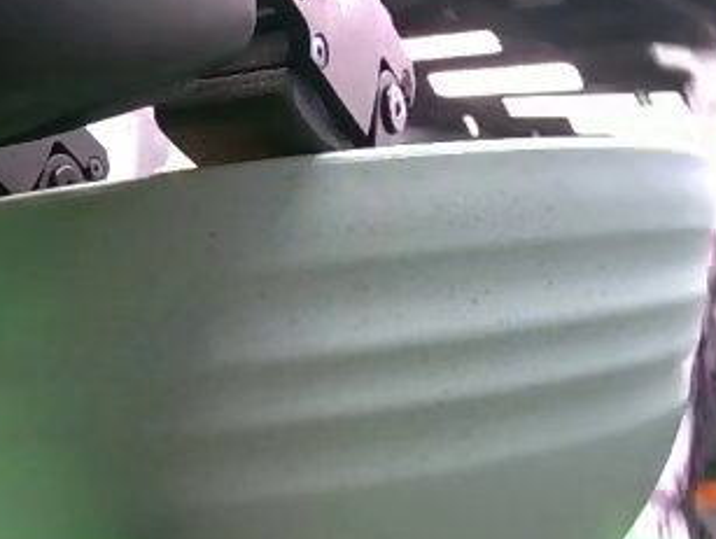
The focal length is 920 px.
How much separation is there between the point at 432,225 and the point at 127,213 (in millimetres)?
34

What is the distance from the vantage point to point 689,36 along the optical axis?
5680 mm

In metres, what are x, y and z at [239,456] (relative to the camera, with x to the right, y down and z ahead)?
(-0.014, 0.022, 0.105)

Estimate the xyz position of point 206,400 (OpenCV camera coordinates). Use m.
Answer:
(-0.017, 0.015, 0.102)

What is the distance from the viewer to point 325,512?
0.109 m

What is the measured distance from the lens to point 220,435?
4.08 inches

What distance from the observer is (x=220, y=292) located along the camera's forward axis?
99mm

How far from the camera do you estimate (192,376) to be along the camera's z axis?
3.99 inches

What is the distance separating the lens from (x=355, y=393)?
106 millimetres

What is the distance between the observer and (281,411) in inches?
4.10

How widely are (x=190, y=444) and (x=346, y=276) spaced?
2.6 centimetres

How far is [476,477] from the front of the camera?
0.117 metres

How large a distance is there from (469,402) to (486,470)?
0.40 inches

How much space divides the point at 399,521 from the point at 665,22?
6.055 meters

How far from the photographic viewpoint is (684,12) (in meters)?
5.669

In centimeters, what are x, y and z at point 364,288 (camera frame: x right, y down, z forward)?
(0.1, 0.2, 10.3)

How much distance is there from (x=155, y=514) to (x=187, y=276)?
0.097 ft
